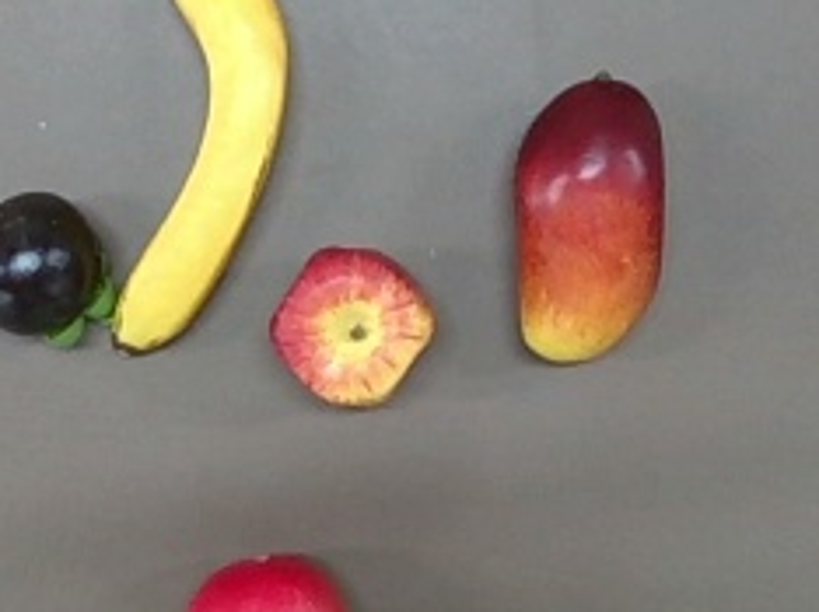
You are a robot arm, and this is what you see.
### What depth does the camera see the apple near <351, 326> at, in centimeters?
Roughly 56.2 centimeters.

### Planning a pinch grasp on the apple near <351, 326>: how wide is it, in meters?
Something like 0.061 meters.

